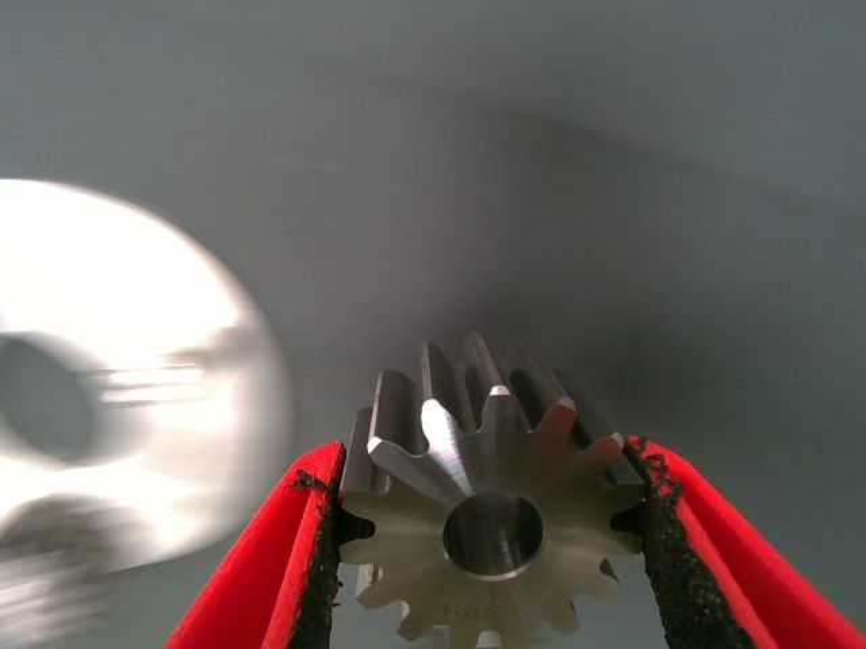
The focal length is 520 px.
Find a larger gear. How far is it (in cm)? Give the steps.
Position in the image: (481, 502)
Endpoints: (341, 488), (641, 495)
Size in pixels = √((641 - 341)² + (495 - 488)²) = 300 px
True size ≈ 4.6 cm
Depth = focal length × true size / size in pixels = 520 × 4.6 / 300 = 8.0 cm
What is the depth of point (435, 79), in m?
0.14
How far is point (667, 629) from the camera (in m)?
0.08
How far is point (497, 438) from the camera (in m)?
0.08
